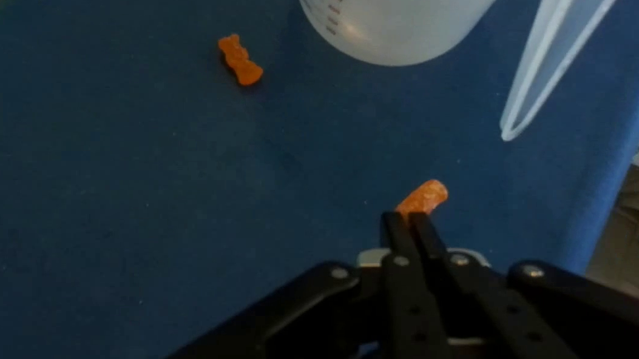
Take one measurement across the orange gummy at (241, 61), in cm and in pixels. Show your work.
Real span ≈ 2.9 cm
Opposite edges: (227, 37), (254, 82)
Span in the image = √((254 - 227)² + (82 - 37)²) = 52 px
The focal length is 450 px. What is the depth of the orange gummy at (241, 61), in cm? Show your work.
Depth = focal length · real span / span in the image = 450 · 2.9 / 52 = 25.1 cm
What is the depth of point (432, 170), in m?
0.238
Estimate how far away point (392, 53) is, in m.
0.224
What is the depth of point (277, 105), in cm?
23.6
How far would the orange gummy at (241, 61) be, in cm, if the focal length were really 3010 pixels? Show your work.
Depth = focal length · real span / span in the image = 3010 · 2.9 / 52 = 167.9 cm
